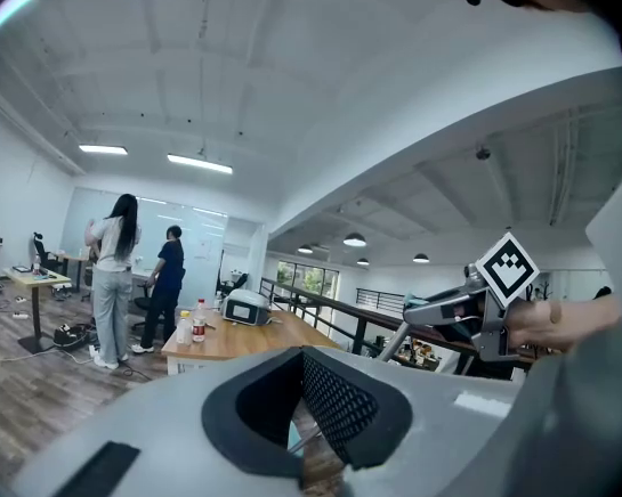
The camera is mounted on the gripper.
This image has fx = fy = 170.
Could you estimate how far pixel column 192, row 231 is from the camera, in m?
3.533 m
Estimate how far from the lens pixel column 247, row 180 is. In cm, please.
416.9 cm
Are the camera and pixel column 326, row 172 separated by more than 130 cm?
yes
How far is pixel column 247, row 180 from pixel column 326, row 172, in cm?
287.8 cm
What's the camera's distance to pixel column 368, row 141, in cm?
147.8 cm
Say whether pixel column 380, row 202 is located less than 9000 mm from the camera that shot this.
yes
